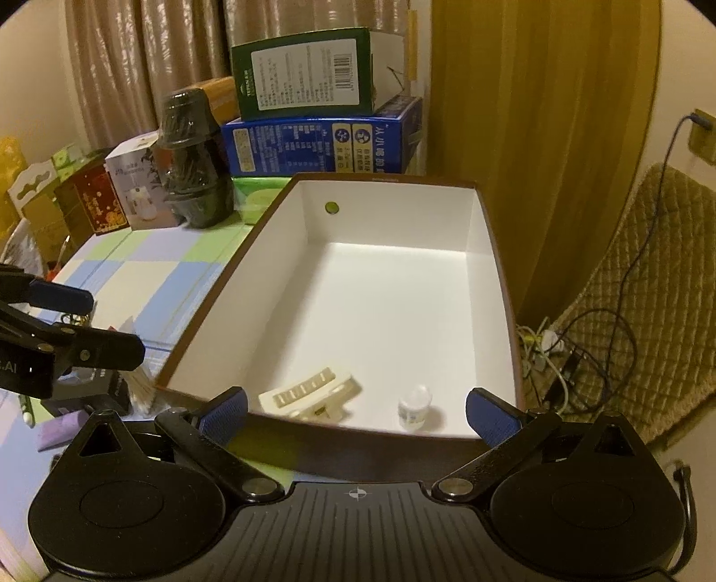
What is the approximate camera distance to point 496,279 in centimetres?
28.0

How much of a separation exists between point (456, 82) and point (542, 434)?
0.626 metres

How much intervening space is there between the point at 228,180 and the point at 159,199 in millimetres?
155

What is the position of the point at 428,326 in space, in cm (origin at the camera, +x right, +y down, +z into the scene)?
(8.4, 1.9, 38.4)

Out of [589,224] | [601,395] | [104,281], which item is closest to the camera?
[104,281]

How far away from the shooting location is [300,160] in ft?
1.488

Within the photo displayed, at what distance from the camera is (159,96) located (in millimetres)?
1191

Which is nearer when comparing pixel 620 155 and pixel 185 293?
pixel 185 293

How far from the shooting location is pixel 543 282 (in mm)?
790

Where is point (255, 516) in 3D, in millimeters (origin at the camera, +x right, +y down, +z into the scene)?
(-17, 36, 48)

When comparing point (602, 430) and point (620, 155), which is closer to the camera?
point (602, 430)

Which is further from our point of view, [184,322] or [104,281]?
[104,281]

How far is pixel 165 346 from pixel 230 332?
0.493 feet

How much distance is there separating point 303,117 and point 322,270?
222 mm

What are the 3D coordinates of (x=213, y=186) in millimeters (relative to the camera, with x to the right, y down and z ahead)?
(-249, -215, 517)

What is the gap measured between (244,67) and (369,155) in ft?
0.752

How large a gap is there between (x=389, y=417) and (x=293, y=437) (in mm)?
129

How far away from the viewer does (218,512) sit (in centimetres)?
4.7

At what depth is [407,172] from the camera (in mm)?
459

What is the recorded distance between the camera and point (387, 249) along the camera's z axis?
491mm

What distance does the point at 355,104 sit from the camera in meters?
0.380

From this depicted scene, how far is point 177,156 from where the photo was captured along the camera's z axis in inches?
18.55

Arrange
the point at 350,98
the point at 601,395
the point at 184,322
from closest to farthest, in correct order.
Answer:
the point at 350,98
the point at 184,322
the point at 601,395
